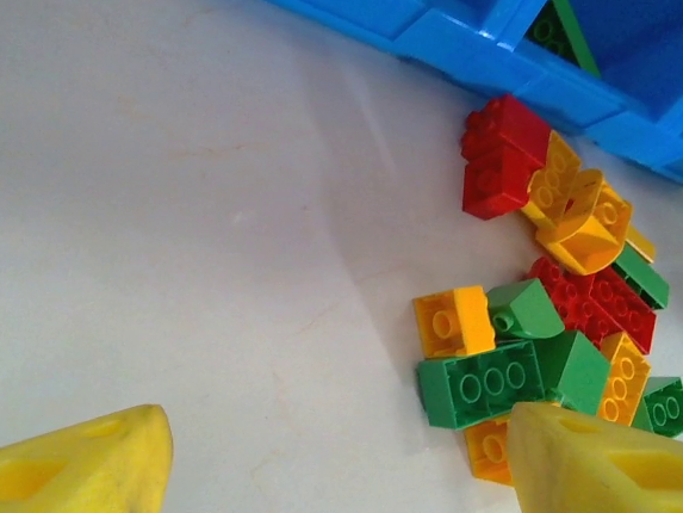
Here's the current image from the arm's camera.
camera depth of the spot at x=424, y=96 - 286 mm
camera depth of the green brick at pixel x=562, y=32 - 324 mm
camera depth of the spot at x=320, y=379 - 211 mm
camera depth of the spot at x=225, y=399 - 189 mm
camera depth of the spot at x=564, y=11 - 321 mm
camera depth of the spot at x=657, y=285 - 306 mm
